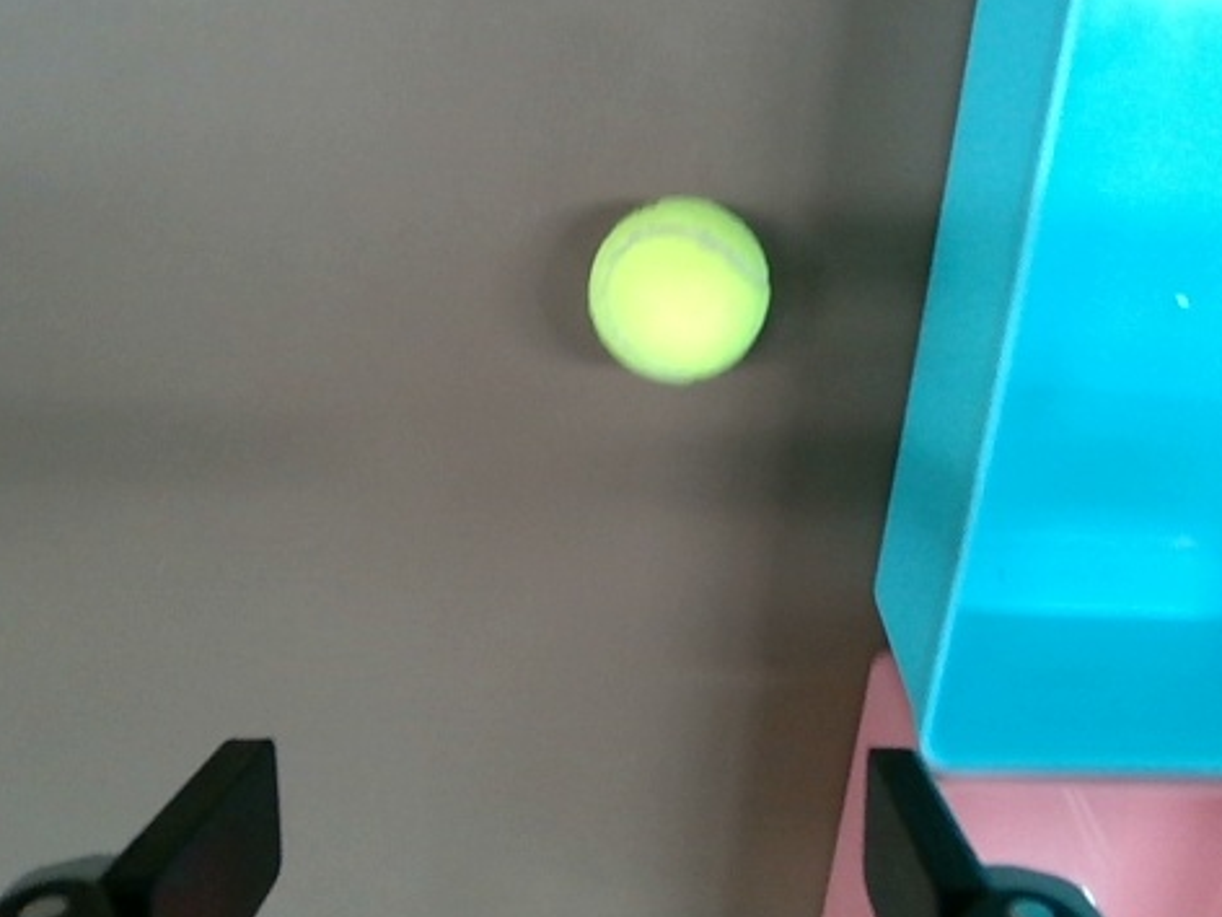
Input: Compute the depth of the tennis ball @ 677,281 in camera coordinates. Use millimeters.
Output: Looks like 345 millimeters.
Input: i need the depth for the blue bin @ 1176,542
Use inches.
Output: I'd say 18.1 inches.
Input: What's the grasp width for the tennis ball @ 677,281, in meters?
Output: Close to 0.064 meters.
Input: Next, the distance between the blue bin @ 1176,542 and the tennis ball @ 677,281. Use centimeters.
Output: I'd say 28.2 centimeters.
